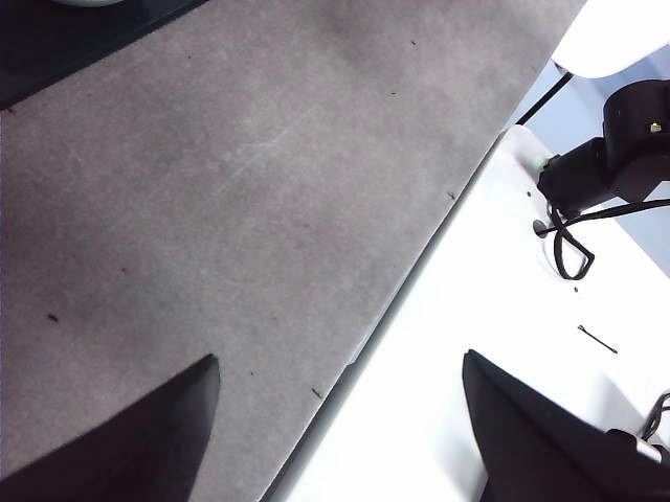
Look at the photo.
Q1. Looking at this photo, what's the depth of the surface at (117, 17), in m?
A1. approx. 0.317 metres

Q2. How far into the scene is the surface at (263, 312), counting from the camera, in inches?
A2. approx. 12.2 inches

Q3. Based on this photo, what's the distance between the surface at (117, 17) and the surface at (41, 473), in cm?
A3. approx. 32.7 centimetres

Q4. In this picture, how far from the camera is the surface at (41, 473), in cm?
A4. approx. 7.2 centimetres

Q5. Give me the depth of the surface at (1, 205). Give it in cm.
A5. approx. 25.4 centimetres

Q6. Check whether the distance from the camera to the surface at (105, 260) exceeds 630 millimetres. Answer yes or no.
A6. no

